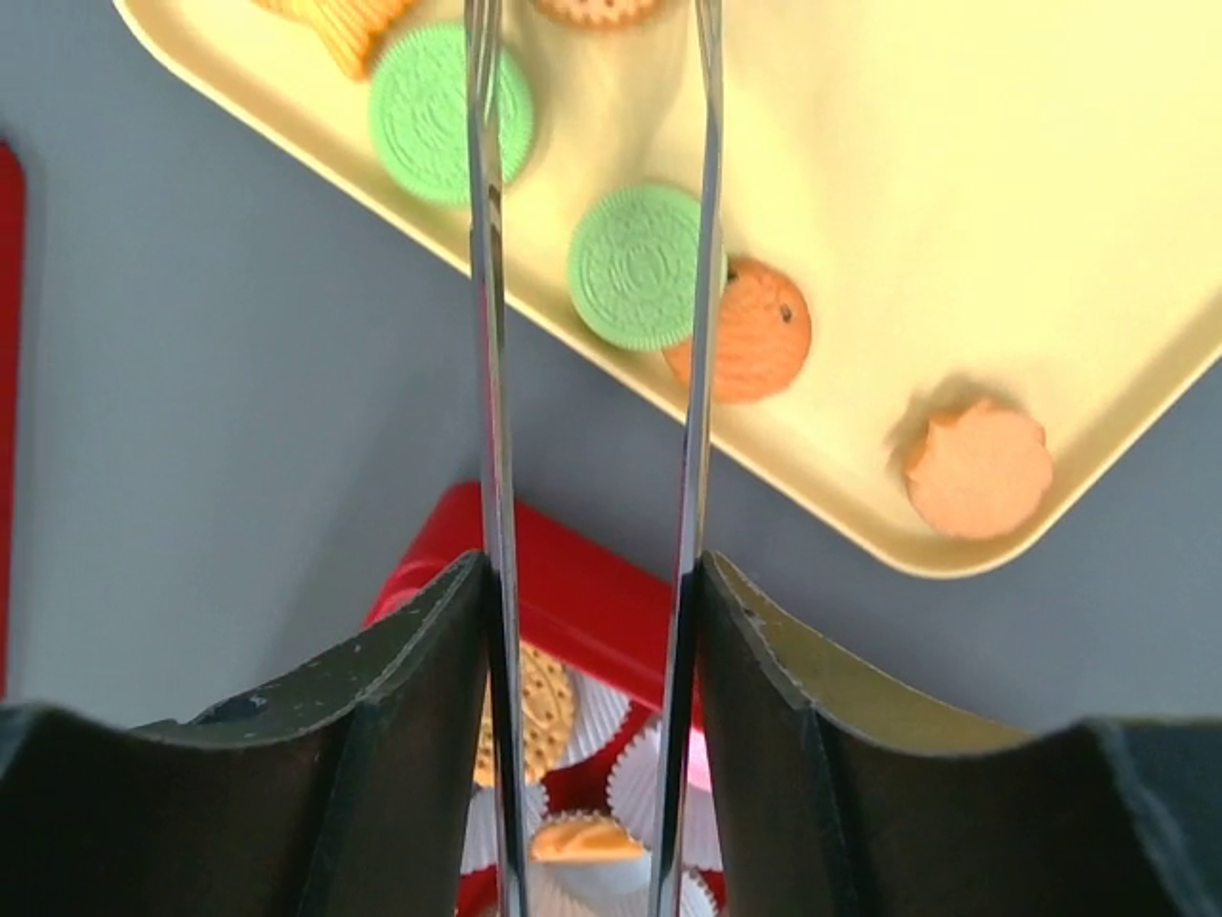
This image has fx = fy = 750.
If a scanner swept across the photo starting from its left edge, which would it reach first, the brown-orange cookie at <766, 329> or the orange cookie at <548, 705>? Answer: the orange cookie
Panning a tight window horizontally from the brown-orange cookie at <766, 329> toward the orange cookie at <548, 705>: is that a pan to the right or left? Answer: left
